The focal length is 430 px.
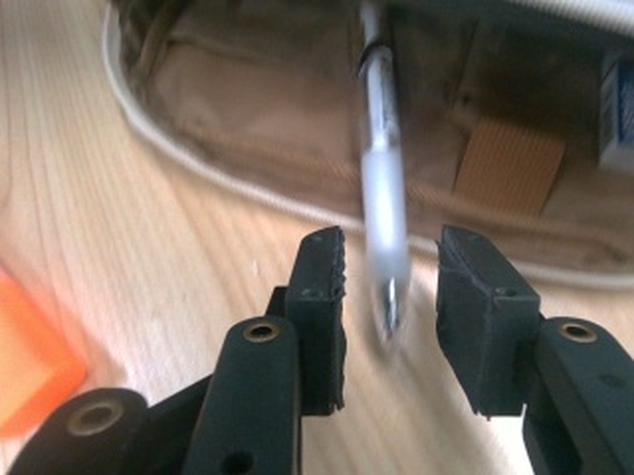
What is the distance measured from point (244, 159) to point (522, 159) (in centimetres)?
8.7

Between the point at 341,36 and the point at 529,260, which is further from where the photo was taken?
the point at 341,36

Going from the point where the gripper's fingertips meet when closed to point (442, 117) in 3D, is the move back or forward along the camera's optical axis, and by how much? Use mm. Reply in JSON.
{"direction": "forward", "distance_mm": 26}

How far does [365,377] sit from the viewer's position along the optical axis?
0.12m

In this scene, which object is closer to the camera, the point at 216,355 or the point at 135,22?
the point at 216,355

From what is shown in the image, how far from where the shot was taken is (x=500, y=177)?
0.400 ft

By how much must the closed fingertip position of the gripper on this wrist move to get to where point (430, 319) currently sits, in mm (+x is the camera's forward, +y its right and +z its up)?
(9, 14, -17)

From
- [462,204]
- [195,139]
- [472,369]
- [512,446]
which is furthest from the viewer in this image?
[195,139]

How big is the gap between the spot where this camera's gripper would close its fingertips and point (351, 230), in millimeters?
26

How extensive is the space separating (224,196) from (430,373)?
0.09 metres

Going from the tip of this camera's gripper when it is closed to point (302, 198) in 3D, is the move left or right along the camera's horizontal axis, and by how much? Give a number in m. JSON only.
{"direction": "left", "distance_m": 0.023}

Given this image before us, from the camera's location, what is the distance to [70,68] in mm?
182

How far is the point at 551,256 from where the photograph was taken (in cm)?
11.6

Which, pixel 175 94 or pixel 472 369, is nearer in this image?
pixel 472 369

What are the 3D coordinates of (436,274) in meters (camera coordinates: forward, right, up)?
(0.125, 0.035, -0.011)

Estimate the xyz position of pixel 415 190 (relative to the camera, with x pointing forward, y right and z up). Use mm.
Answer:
(130, 30, 14)

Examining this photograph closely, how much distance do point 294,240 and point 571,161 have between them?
0.288ft

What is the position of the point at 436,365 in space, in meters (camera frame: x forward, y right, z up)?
(0.115, 0.033, -0.035)

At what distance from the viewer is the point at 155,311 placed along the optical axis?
134mm

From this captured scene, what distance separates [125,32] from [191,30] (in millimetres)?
22

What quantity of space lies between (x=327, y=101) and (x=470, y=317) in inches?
3.82

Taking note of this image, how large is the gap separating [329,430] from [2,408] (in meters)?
0.08

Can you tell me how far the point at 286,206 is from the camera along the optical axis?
0.14 m

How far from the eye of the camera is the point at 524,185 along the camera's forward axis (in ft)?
0.39

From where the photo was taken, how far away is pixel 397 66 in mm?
146

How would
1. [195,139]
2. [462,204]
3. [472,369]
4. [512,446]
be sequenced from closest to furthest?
[472,369] < [512,446] < [462,204] < [195,139]

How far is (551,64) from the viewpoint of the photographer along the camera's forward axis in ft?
0.44
